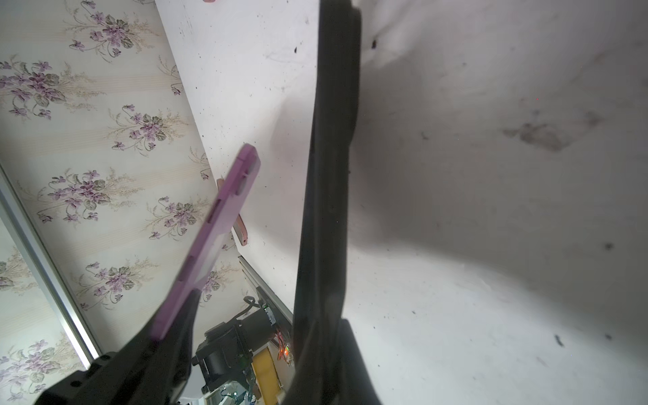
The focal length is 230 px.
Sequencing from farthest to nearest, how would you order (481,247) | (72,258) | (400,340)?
1. (72,258)
2. (400,340)
3. (481,247)

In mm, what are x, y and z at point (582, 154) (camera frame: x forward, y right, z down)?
(61, 68, -12)

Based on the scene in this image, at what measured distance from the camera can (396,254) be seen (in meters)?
0.131

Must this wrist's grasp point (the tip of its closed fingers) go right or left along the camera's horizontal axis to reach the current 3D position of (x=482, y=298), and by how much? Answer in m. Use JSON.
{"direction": "right", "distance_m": 0.066}

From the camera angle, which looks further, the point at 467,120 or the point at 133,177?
the point at 133,177

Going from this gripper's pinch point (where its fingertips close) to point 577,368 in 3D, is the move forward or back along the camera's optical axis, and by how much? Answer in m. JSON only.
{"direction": "back", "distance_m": 0.018}

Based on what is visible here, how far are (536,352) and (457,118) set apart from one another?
0.087 m

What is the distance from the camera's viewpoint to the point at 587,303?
0.069 metres

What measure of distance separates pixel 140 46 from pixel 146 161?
0.277 metres

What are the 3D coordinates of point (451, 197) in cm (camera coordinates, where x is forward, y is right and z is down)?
(9.4, 5.0, -0.1)

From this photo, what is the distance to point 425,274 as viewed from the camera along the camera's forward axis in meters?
0.118

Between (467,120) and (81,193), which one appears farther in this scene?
(81,193)

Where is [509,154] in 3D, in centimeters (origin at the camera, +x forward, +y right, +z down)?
(7.3, 5.8, -1.4)

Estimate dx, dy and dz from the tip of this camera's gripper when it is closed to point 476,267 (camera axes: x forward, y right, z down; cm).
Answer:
(0.0, 6.2, -2.4)

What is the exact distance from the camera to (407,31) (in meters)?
0.087

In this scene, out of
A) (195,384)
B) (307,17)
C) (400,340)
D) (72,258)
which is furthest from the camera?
(72,258)

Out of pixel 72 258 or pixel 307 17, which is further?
pixel 72 258

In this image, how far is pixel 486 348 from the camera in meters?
0.102

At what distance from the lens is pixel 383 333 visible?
168 millimetres

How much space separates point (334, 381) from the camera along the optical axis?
2.54 inches

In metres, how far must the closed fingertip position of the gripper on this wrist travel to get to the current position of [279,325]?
0.417

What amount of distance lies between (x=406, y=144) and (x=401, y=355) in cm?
13.7

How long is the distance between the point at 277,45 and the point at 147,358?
227 mm

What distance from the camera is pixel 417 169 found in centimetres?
10.2

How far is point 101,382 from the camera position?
0.142 metres

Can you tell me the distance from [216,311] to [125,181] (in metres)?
0.436

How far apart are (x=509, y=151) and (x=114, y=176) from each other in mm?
792
